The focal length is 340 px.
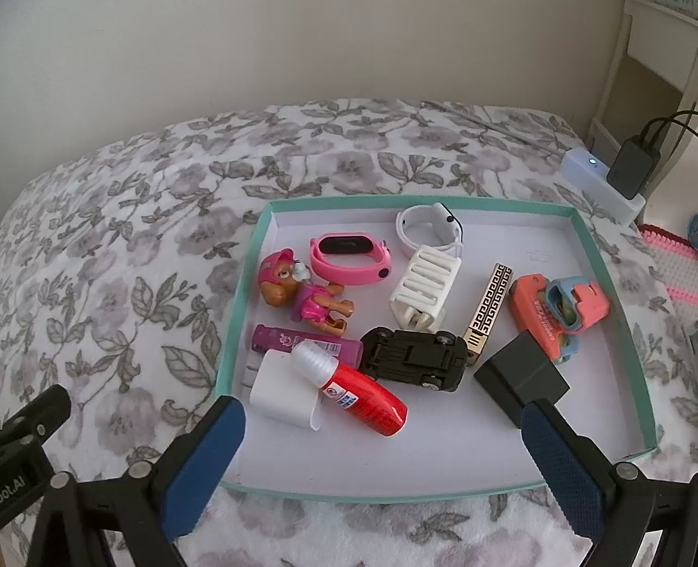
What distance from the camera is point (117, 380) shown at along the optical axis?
0.762ft

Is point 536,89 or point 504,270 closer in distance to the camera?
point 504,270

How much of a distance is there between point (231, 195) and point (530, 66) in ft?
1.677

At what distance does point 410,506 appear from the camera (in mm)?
167

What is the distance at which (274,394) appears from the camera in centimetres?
18.9

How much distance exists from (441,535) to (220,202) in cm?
36.0

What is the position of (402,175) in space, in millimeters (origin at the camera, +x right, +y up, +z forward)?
(56, 117, 344)

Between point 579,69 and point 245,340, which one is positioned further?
point 579,69

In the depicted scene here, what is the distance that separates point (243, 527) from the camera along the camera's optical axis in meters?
0.165

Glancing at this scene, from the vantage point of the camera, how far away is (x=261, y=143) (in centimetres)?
41.4

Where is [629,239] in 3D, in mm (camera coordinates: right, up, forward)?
(310, 55, 274)

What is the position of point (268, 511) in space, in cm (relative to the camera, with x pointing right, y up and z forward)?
(-5.5, -14.2, 17.1)

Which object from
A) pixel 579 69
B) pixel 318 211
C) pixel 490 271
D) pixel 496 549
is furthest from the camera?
pixel 579 69

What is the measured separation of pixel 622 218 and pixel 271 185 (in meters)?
0.406

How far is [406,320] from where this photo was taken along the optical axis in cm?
20.7

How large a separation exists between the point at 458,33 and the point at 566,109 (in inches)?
9.65

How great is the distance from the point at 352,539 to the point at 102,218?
48.0 centimetres

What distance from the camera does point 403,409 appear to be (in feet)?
0.601

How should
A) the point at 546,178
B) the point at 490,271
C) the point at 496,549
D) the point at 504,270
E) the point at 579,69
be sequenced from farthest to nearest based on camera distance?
the point at 579,69 → the point at 546,178 → the point at 490,271 → the point at 504,270 → the point at 496,549

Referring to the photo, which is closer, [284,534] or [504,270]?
[284,534]

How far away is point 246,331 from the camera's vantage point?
238 mm

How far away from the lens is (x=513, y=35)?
0.381 meters

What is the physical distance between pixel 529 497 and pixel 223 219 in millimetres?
360
